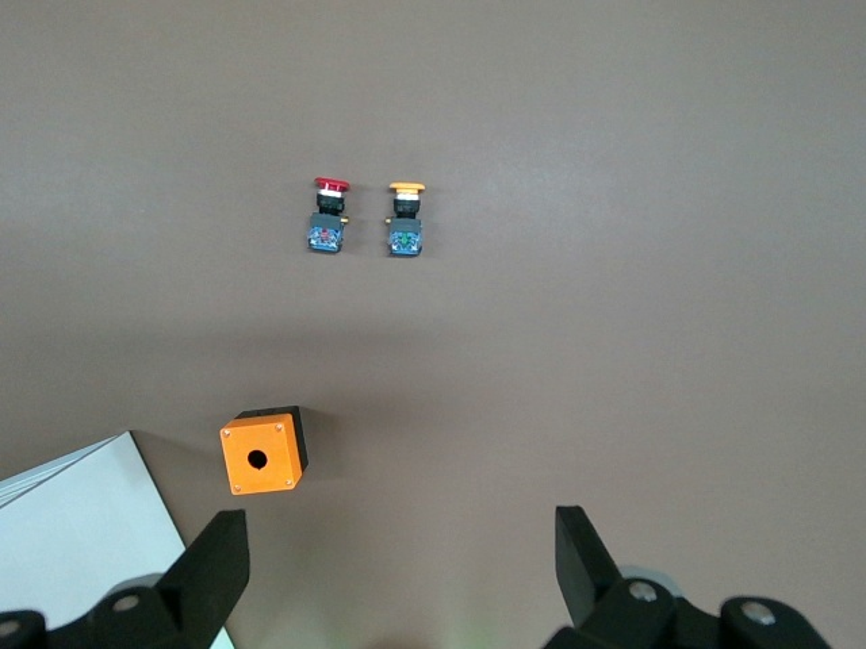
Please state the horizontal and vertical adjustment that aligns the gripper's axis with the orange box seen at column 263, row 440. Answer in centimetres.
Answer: 17.3 centimetres left and 10.9 centimetres down
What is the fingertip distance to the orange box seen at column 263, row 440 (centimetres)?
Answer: 44.3 centimetres
